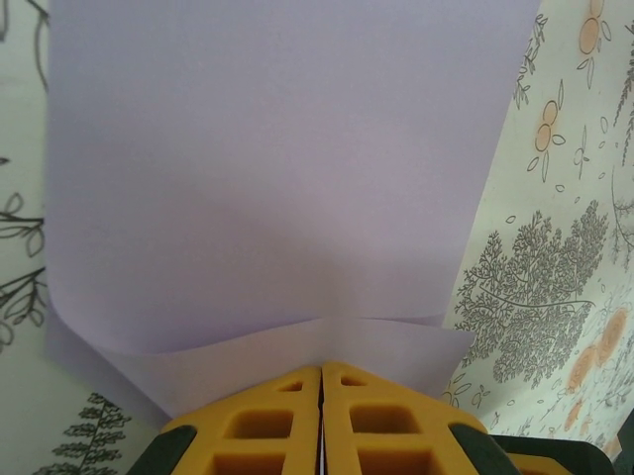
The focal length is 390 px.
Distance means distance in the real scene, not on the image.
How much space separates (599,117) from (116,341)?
0.178m

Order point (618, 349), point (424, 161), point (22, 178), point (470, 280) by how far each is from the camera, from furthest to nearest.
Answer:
point (618, 349) → point (470, 280) → point (424, 161) → point (22, 178)

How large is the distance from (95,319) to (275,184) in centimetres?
3.8

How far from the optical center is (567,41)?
121 millimetres

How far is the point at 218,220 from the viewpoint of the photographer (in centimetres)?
6.9

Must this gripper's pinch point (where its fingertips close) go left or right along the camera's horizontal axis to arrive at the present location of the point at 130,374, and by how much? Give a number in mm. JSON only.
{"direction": "left", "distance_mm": 34}

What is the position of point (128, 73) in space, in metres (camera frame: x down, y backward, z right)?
(-0.023, -0.055, -0.026)

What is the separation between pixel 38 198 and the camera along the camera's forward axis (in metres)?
0.053

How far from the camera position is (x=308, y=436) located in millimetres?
60

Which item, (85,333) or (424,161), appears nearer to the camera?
(85,333)

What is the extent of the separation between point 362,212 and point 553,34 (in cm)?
8.6

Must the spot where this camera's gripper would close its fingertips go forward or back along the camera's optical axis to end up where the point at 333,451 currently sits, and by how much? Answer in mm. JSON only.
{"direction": "back", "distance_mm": 37}

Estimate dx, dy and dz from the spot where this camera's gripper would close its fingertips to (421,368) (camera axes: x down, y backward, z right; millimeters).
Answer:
(5, -24, 31)

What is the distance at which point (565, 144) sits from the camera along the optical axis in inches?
5.43

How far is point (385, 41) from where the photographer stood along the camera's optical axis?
81 mm

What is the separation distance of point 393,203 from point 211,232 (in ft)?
0.151

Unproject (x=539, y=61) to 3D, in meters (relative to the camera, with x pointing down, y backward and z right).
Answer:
(-0.052, -0.115, 0.067)

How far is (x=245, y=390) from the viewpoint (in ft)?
0.253

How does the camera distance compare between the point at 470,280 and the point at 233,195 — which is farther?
the point at 470,280

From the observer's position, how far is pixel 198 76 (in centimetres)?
6.1

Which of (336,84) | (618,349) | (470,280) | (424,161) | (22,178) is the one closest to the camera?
(22,178)

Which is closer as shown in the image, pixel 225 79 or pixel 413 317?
pixel 225 79

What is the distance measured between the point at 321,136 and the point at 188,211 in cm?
3.0

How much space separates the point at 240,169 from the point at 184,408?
4.7 cm

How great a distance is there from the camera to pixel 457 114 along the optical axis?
0.329ft

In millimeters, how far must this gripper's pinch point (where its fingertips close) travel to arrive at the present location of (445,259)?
50

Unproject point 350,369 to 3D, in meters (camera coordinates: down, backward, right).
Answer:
(0.029, -0.085, 0.008)
